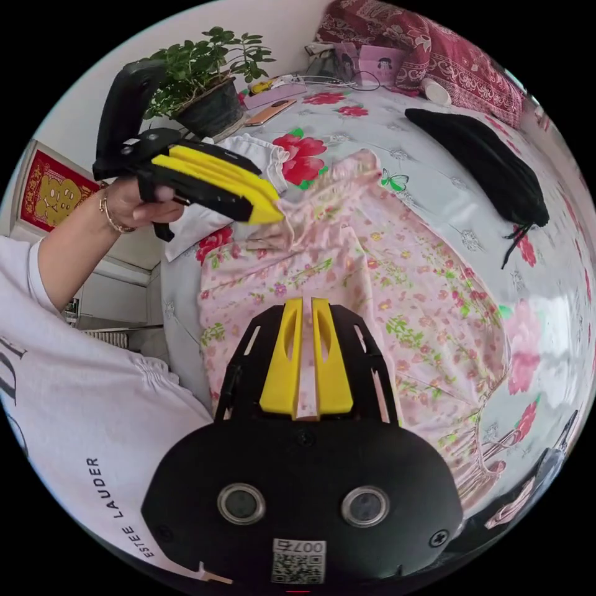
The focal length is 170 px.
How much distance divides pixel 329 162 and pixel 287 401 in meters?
0.334

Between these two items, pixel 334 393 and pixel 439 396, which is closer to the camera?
pixel 334 393

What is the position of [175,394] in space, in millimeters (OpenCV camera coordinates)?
(-169, 122, 184)

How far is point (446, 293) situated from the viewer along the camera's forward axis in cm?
16.8

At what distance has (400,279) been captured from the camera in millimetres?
184

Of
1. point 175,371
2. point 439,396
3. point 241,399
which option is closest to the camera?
point 241,399

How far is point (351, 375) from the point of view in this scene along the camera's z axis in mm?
69

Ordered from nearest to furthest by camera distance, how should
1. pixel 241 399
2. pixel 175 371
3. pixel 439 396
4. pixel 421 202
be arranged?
pixel 241 399
pixel 439 396
pixel 421 202
pixel 175 371

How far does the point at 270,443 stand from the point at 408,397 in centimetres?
18.1

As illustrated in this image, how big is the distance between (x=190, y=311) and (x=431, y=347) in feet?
1.108

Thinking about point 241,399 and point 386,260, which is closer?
point 241,399

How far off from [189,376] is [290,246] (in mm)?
246

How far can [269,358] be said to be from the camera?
7.7 cm

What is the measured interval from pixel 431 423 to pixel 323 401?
19.9 centimetres

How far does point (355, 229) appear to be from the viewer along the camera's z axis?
0.207m

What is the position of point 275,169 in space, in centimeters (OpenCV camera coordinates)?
(-3.9, -22.2, 23.5)

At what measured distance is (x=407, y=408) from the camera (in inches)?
5.94

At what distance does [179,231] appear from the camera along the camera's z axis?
262mm

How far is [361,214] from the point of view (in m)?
0.209

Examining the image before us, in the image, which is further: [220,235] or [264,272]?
[220,235]

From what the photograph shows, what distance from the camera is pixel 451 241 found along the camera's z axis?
0.175 metres

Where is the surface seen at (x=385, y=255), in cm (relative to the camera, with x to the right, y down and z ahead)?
(10.5, -6.0, 19.3)

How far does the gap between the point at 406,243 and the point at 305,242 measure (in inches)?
5.09
